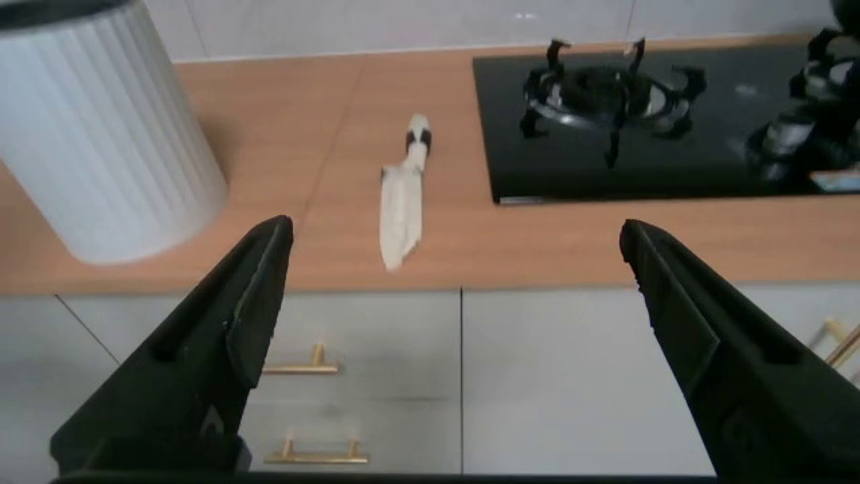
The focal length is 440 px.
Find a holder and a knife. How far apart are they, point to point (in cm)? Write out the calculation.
Holder: at (104, 141), depth ~ 34.3 cm
Knife: at (401, 209), depth ~ 39.6 cm
Gap in the image plane ~ 23.8 cm
Depth gap = 39.6 - 34.3 = 5.3 cm
Total distance = sqrt(gap in the image plane**2 + depth gap**2) = sqrt(23.8**2 + 5.3**2) = 24.4 cm
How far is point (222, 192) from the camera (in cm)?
45.1
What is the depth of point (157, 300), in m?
0.41
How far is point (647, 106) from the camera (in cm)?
53.3
